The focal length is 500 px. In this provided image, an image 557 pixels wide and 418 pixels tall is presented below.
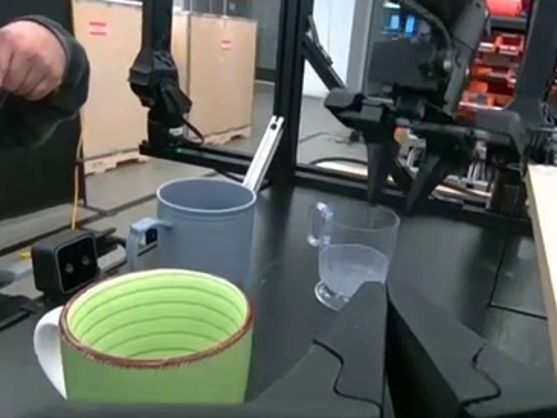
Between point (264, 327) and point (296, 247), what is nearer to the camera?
point (264, 327)

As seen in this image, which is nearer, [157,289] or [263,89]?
[157,289]

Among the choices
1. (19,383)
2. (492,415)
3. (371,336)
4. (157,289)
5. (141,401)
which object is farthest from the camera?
(19,383)

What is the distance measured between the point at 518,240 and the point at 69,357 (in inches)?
24.38

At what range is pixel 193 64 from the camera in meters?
3.414

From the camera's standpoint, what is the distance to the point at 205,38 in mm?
3437

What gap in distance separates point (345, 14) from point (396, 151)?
13.229 feet

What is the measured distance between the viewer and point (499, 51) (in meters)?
1.764

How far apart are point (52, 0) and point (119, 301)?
249.9 cm

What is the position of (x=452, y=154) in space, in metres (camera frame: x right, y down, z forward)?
(0.145, -0.045, 0.401)

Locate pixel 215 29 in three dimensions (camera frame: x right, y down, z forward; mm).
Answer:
(-418, -1228, 3476)

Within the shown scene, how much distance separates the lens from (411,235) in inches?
26.93

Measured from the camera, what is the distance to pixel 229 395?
0.829 feet

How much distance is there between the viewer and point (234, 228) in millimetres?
451

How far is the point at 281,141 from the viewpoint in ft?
2.820

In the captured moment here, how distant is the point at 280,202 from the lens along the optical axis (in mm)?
805

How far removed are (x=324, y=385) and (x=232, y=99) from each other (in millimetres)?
3758

